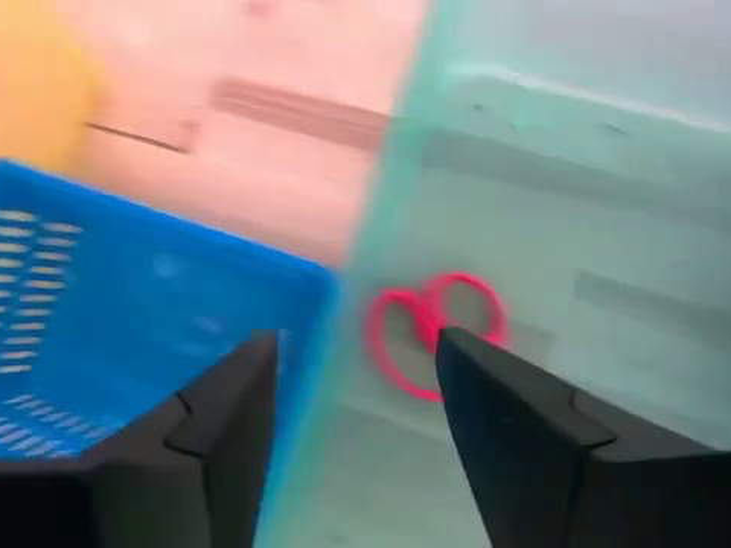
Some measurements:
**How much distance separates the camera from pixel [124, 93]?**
Pixel [124, 93] sits about 24.0 centimeters away.

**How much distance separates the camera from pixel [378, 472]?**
Pixel [378, 472] sits about 21.9 centimeters away.

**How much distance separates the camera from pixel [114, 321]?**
Pixel [114, 321] sits about 23.1 centimeters away.

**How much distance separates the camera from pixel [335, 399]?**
Pixel [335, 399] sits about 22.2 centimeters away.

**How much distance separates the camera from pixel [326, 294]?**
Pixel [326, 294] sits about 16.7 centimeters away.

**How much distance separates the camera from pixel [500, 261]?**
Pixel [500, 261] sits about 22.1 centimeters away.

